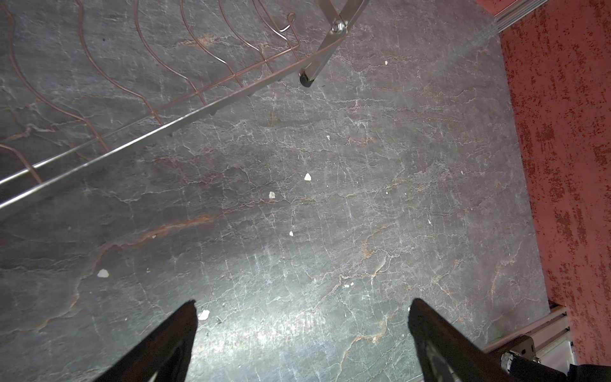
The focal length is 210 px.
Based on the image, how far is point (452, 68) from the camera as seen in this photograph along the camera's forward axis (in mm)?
441

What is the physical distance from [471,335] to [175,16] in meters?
0.552

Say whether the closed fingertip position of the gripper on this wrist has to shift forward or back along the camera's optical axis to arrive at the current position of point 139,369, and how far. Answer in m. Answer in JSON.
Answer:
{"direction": "back", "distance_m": 0.032}

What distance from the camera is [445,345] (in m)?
0.072

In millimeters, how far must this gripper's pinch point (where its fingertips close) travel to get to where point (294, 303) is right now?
137

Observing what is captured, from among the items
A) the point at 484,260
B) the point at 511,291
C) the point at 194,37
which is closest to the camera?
the point at 194,37

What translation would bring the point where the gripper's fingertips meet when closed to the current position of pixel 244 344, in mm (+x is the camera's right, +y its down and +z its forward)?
(-52, 78, 98)

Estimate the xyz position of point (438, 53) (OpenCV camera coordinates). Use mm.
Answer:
(267, -253, 425)

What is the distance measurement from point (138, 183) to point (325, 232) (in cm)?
18.2

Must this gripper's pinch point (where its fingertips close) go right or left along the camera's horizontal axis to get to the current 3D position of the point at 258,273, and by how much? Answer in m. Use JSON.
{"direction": "left", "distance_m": 0.042}

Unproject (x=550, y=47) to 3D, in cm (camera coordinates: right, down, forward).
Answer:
(62.8, -33.7, 54.5)

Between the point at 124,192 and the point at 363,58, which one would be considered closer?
the point at 124,192

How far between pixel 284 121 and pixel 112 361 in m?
0.238

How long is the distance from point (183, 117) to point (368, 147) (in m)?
0.225

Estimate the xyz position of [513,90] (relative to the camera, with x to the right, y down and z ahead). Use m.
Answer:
(0.594, -0.262, 0.608)

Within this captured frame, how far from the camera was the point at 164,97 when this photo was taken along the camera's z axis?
195mm

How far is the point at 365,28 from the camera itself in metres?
0.338

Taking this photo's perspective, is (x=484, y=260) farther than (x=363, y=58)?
Yes

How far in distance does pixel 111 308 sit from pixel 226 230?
0.093 m

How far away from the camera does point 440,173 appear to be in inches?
14.45

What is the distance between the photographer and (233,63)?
229 millimetres

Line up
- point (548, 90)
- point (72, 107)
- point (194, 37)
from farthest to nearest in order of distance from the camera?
point (548, 90)
point (194, 37)
point (72, 107)

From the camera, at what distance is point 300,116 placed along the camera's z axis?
0.257 m

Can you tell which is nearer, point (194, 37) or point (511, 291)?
point (194, 37)

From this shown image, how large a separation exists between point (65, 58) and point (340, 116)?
264 mm

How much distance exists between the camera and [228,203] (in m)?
0.205

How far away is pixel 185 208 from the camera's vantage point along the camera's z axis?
18.8cm
